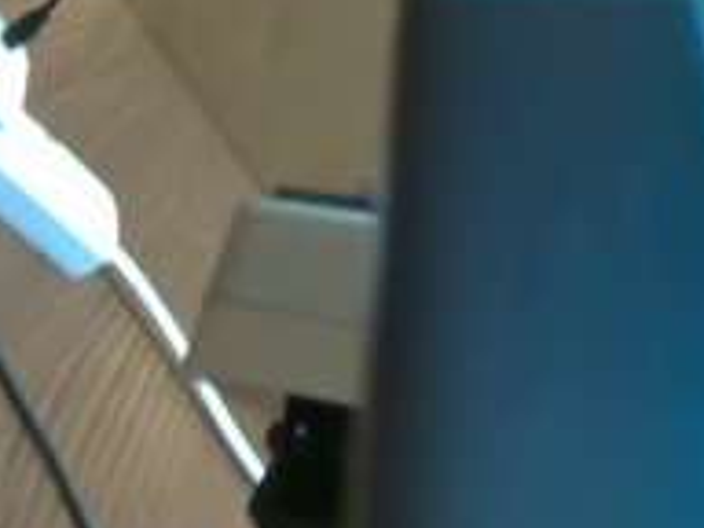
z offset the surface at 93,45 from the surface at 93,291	7 inches
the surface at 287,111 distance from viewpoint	38 inches
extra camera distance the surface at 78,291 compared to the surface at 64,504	4 inches
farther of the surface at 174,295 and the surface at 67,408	the surface at 174,295
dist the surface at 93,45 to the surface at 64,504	15 inches
